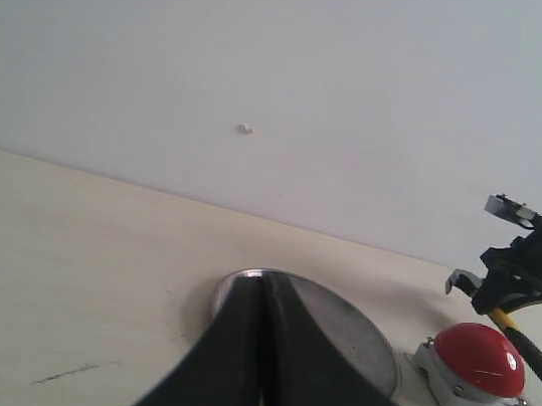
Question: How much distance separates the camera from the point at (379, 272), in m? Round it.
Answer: roughly 0.74 m

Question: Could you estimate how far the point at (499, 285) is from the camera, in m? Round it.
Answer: roughly 0.59 m

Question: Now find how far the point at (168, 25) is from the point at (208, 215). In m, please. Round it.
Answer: roughly 0.26 m

